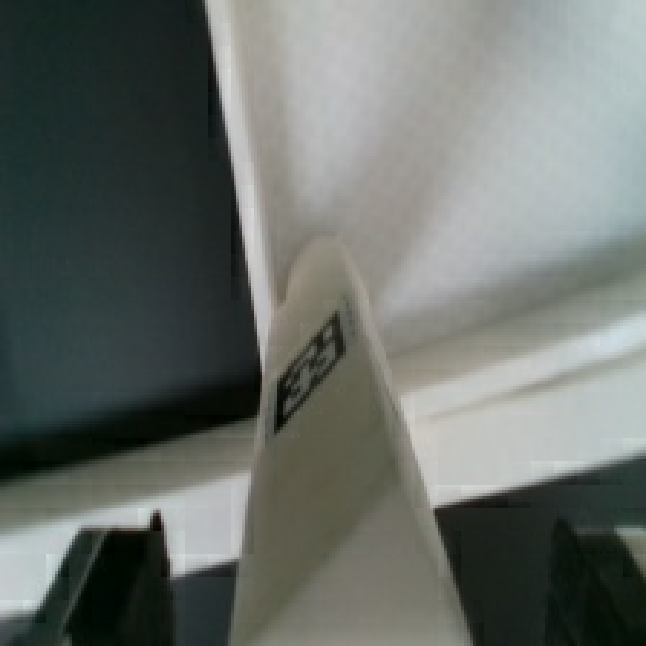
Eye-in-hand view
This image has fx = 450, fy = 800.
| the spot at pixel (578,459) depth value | 7.0 inches |
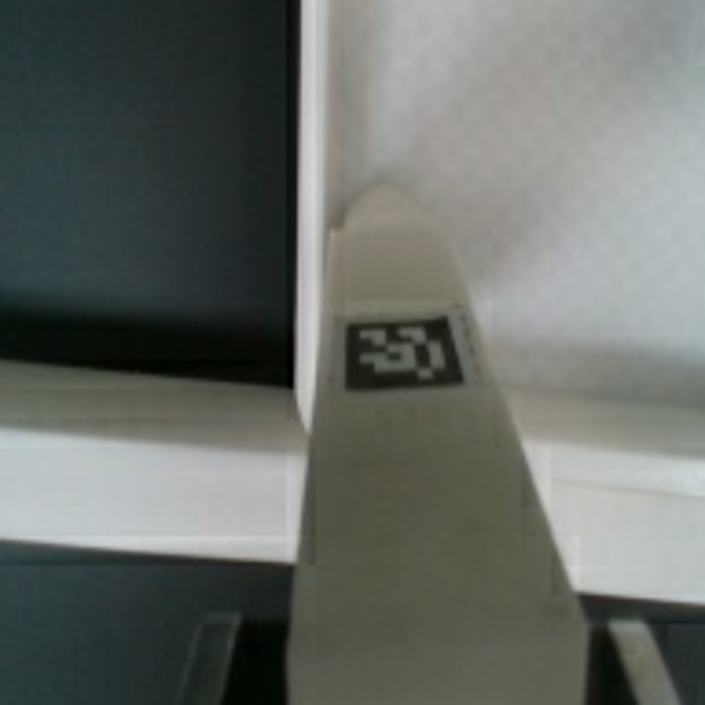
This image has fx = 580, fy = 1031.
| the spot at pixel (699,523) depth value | 6.8 inches |
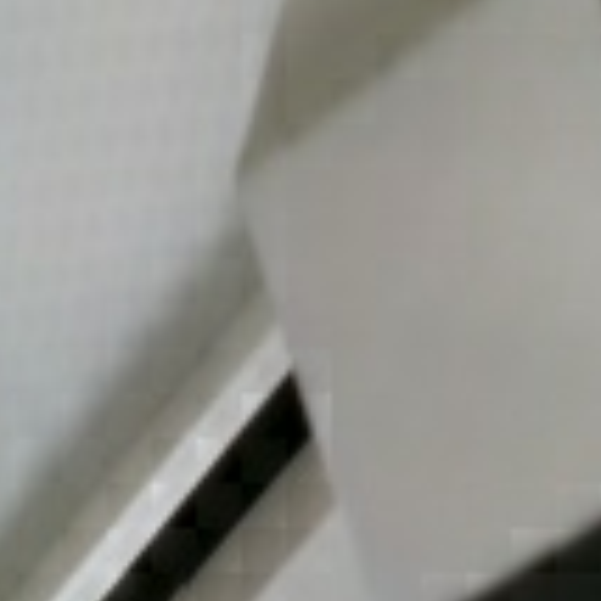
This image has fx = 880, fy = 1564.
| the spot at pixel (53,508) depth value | 9.1 inches |
